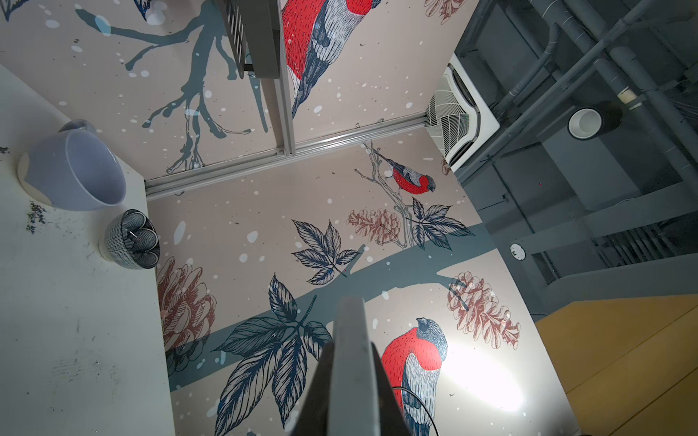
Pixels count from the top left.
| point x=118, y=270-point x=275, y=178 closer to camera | point x=118, y=270 |
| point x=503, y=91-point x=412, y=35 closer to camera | point x=412, y=35 |
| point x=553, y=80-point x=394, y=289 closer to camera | point x=394, y=289 |
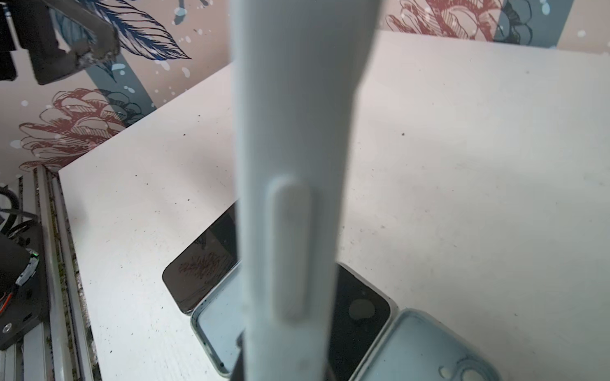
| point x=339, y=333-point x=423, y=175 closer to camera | point x=339, y=333 |
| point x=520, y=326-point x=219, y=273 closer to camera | point x=520, y=326 |
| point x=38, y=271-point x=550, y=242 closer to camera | point x=550, y=242 |
